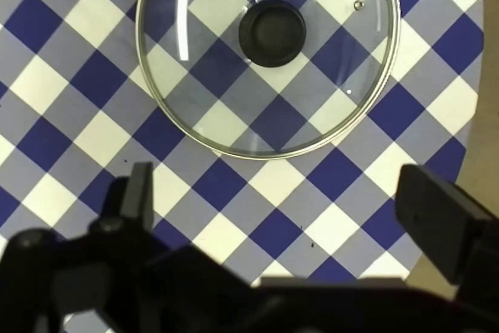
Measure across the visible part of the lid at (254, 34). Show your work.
True span ≈ 24.7 cm
Edges: (136, 34), (398, 34)
Span in the image = 398 - 136 = 262 px
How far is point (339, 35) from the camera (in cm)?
42.5
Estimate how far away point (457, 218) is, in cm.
12.7
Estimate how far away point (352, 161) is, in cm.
45.2
